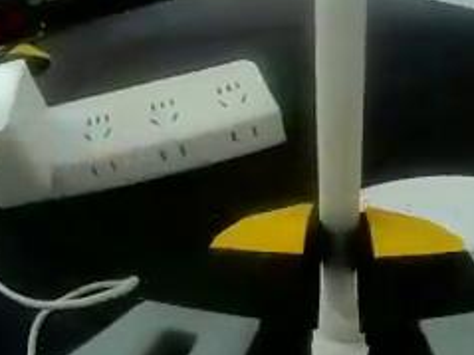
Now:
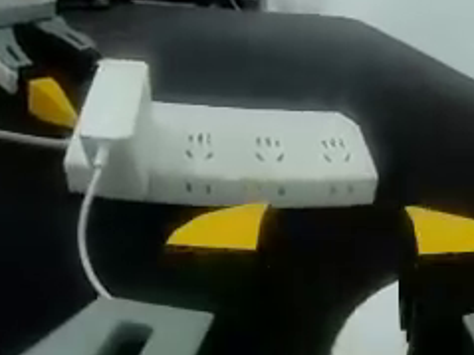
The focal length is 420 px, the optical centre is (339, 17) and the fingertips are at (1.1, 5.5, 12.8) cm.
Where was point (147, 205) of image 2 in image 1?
[68, 201]
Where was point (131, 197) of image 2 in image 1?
[42, 195]
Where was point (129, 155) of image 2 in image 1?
[22, 152]
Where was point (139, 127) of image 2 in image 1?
[21, 121]
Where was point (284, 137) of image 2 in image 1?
[178, 96]
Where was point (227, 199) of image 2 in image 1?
[133, 172]
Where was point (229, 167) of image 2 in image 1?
[126, 139]
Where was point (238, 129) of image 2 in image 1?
[134, 102]
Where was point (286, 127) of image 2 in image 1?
[180, 87]
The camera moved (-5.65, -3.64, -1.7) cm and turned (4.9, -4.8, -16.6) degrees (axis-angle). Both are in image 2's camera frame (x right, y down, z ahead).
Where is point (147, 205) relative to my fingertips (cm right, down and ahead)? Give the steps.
Same point in image 1: (68, 201)
Lens distortion: too large to triangulate
Depth by eye ≈ 21.2 cm
Right of the camera ≈ -11.4 cm
Down from the camera ≈ 11.2 cm
From the fingertips = (right, down, depth) - fingertips = (-11.4, 11.2, 21.2) - (1.1, 5.5, 12.8) = (-12.5, 5.7, 8.4) cm
Would closing now pinch that exact spot? no
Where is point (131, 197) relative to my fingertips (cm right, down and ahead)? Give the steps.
Same point in image 1: (42, 195)
Lens distortion: too large to triangulate
Depth by eye ≈ 20.1 cm
Right of the camera ≈ -11.8 cm
Down from the camera ≈ 10.2 cm
From the fingertips = (right, down, depth) - fingertips = (-11.8, 10.2, 20.1) - (1.1, 5.5, 12.8) = (-12.9, 4.7, 7.3) cm
Would closing now pinch that exact spot? no
